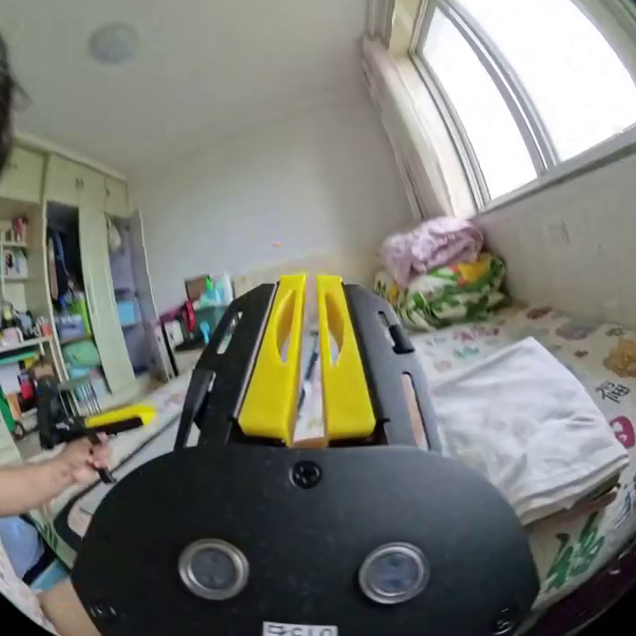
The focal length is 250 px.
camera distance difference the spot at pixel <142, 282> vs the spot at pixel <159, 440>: 2.79 m.
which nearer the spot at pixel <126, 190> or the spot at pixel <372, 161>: The spot at pixel <372, 161>.
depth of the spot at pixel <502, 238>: 1.54 m.
